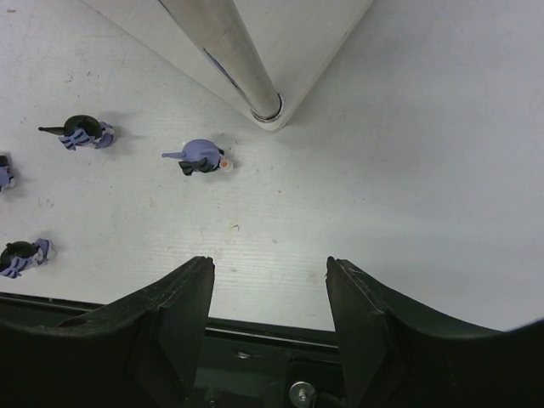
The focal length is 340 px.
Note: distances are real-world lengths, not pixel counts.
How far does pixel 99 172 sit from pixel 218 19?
0.323m

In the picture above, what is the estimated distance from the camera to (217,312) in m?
0.376

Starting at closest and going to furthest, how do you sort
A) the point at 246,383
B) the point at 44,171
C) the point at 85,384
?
the point at 85,384
the point at 246,383
the point at 44,171

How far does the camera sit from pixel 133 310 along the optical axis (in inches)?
3.18

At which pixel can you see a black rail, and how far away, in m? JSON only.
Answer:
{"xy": [255, 336], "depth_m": 0.373}

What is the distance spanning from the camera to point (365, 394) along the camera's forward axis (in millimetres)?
90

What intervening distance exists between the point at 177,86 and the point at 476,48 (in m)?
0.310

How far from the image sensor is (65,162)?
1.297 feet

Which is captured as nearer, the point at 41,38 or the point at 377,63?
the point at 377,63

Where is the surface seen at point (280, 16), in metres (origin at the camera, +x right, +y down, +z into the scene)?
(0.008, -0.161, 0.287)

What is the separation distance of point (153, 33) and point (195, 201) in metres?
0.171

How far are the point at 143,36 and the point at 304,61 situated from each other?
0.152 metres

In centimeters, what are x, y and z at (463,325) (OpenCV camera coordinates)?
(4.1, 2.6, 7.1)

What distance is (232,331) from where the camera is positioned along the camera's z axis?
14.80 inches

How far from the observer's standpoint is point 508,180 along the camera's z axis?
326mm

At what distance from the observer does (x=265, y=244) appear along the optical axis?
1.193ft

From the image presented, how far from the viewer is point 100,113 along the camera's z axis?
386mm

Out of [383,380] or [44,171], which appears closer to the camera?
[383,380]
